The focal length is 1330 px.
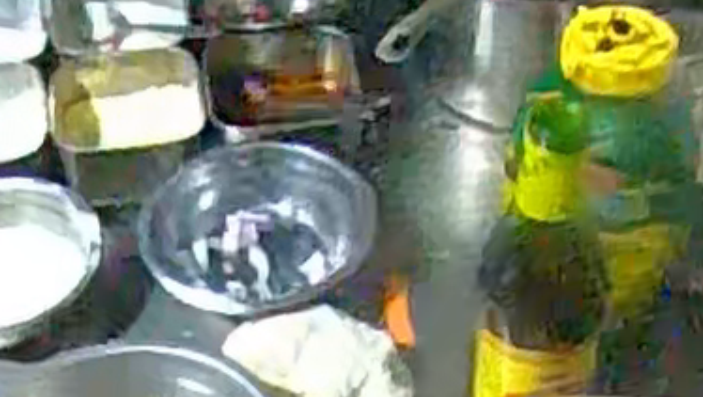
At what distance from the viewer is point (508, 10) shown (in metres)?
0.924

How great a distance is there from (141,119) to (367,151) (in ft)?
0.658

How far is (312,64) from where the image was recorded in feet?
3.499

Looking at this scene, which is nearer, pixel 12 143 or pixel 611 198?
pixel 611 198

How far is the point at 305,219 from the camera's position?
0.900 m

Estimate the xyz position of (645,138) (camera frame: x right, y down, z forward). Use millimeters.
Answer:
(145, -30, 669)

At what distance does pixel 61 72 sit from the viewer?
99.9 cm

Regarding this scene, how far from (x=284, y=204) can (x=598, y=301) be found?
0.786ft

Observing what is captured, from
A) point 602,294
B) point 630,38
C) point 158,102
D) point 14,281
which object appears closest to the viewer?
point 630,38

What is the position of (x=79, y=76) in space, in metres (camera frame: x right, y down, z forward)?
(-0.206, -0.093, 1.000)

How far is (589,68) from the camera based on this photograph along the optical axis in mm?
661

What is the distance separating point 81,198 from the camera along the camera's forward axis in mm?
879

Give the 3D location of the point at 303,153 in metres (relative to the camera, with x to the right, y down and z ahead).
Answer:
(-0.033, -0.031, 0.902)

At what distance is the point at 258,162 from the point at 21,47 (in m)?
0.290

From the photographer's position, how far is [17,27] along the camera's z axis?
1.084m

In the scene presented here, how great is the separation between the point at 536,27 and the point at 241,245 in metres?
0.253

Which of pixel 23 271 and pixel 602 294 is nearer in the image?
pixel 602 294

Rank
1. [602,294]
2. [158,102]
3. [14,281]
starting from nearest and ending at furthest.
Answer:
1. [602,294]
2. [14,281]
3. [158,102]

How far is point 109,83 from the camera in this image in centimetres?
100.3

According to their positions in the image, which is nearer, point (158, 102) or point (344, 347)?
point (344, 347)

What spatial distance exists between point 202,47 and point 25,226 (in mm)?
204

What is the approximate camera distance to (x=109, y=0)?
1.098m

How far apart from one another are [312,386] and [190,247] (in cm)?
15.7
